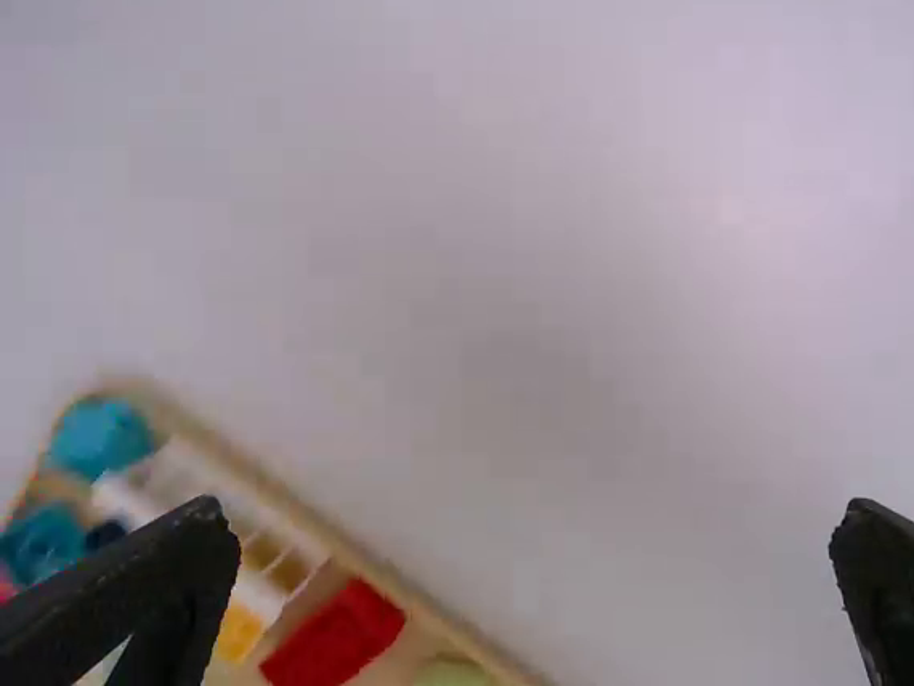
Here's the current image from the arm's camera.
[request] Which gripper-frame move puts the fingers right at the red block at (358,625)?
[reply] 0.074 m to the left; 0.172 m down; 0.112 m forward
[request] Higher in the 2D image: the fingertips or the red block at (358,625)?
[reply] the fingertips
